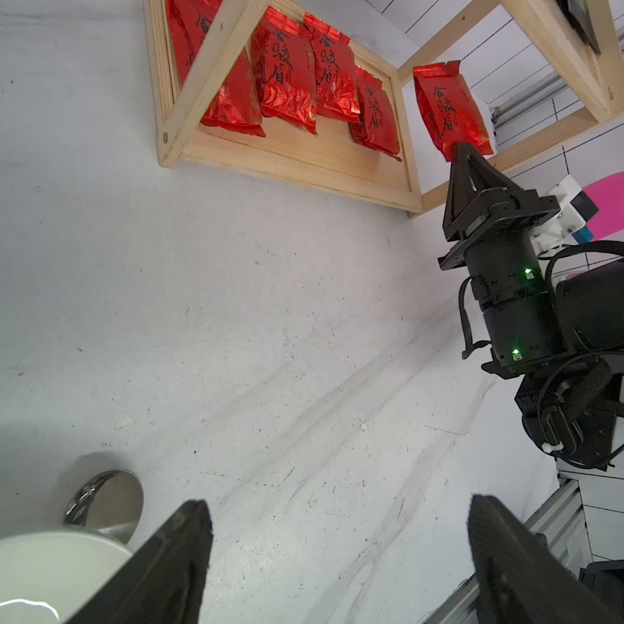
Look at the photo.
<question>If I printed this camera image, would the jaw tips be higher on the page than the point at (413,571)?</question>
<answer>yes</answer>
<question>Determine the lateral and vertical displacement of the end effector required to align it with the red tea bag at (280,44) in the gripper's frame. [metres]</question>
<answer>left by 0.040 m, up by 0.143 m</answer>
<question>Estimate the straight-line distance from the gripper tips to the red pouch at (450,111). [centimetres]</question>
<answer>35.1 cm</answer>
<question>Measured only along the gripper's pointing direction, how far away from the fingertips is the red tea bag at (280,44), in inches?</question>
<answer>11.3 in</answer>
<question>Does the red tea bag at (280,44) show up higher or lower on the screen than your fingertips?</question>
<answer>higher</answer>
